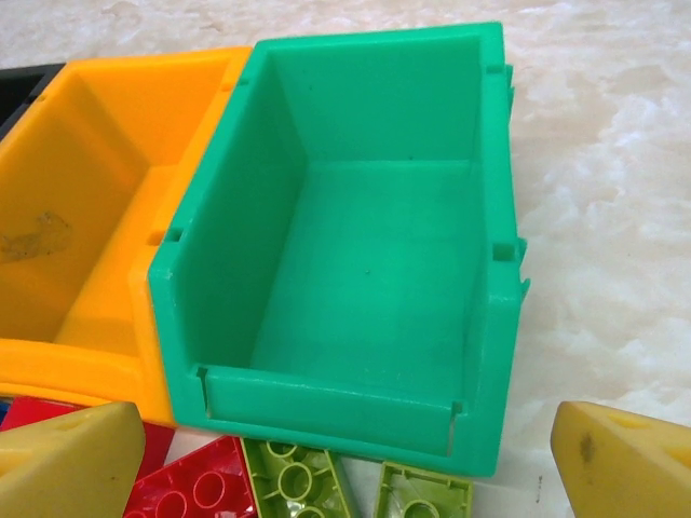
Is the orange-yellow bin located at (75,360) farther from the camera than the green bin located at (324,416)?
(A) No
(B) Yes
B
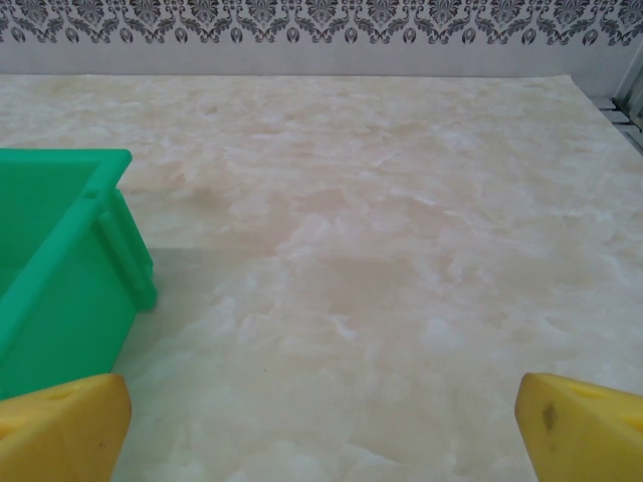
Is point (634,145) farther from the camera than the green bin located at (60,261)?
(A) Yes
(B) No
A
